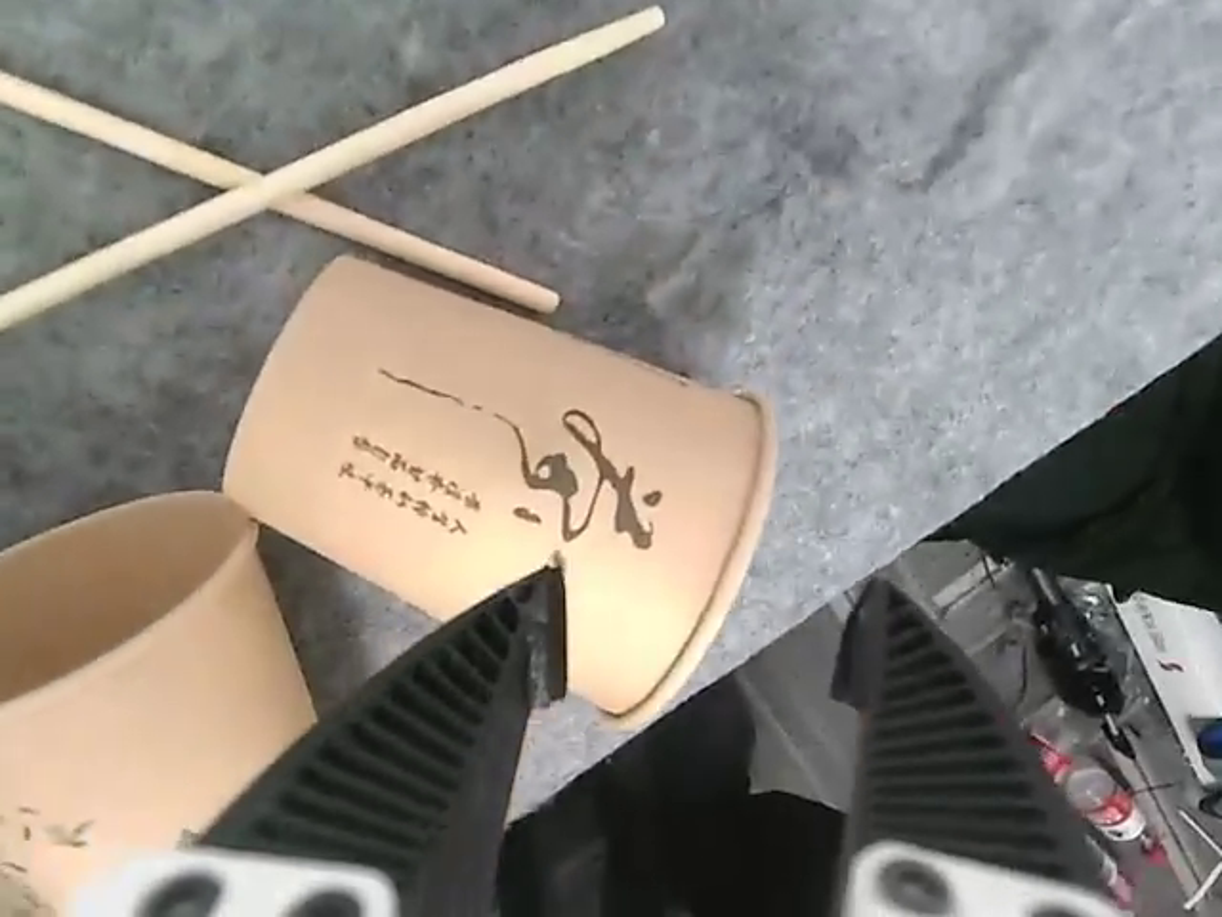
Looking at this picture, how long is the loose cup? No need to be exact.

Approximately 9 centimeters.

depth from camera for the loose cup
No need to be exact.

Approximately 14 centimeters.

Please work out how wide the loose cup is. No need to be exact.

Approximately 6 centimeters.

